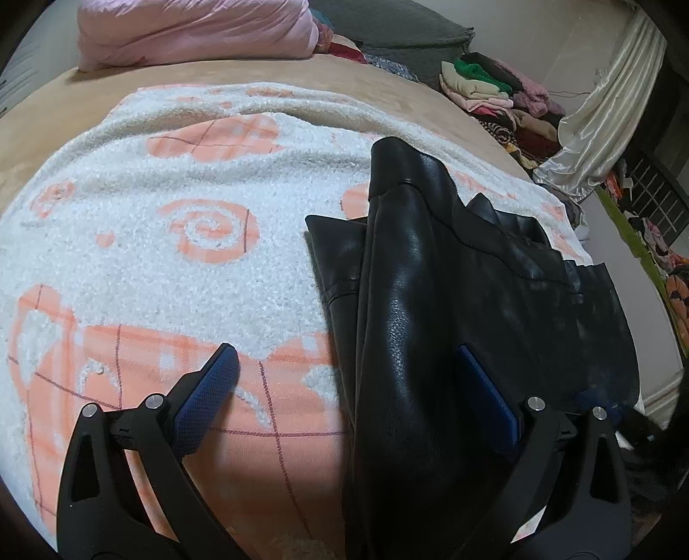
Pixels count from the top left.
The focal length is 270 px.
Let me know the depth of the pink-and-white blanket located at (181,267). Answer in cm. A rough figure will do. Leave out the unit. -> 13
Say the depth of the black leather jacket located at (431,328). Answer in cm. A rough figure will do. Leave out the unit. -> 10
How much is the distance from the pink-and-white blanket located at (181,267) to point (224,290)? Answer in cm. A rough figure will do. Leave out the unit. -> 3
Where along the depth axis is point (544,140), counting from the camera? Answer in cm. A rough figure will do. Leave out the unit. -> 123
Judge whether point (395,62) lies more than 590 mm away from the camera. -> yes
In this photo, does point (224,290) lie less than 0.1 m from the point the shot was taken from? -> no
